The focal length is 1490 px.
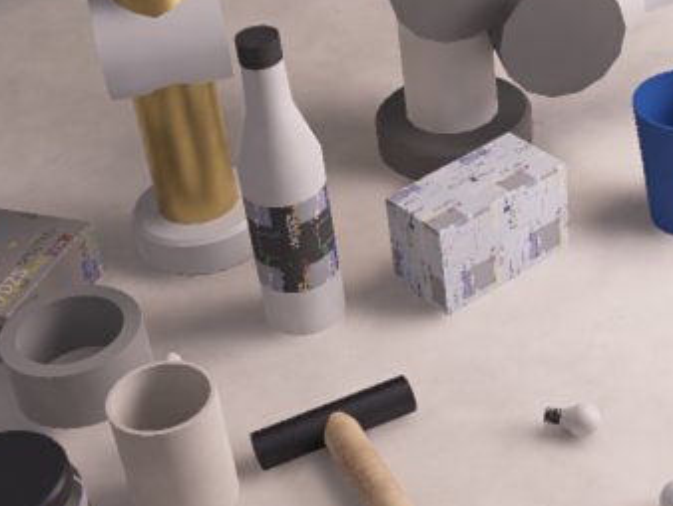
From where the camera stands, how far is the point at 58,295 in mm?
1092

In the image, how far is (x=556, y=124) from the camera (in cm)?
128.2

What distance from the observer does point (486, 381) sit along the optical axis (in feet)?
3.375

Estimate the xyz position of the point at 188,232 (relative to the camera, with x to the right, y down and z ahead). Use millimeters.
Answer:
(-114, -16, 1159)

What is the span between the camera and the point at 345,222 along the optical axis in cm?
120.4

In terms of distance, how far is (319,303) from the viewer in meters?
1.082

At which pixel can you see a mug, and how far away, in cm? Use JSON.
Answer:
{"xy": [178, 461], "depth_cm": 91.4}

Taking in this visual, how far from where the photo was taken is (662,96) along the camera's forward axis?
1132 mm

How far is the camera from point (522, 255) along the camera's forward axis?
1.112 m

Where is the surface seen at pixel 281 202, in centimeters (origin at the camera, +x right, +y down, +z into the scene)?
(-3.7, -3.5, 102.5)

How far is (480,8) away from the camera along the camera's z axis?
1144 millimetres
